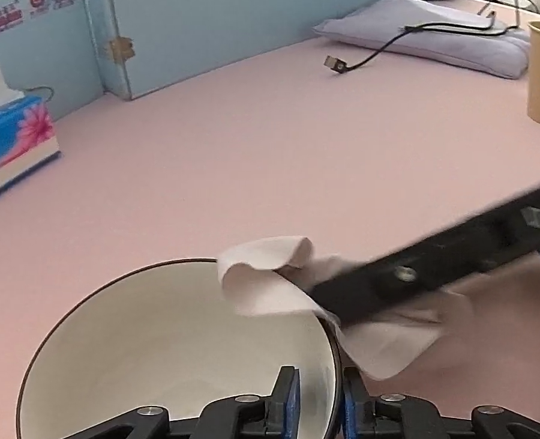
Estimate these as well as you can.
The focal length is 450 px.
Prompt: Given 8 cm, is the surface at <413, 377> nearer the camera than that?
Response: Nope

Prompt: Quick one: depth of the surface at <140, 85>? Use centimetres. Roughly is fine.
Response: That's 48 cm.

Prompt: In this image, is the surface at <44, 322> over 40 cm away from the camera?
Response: Nope

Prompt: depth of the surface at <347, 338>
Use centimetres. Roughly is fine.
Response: The surface at <347, 338> sits about 16 cm away.

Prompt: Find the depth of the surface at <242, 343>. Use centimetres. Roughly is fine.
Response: Around 17 cm.

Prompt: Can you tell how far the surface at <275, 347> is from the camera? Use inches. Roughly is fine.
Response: The camera is 6 in from the surface at <275, 347>.

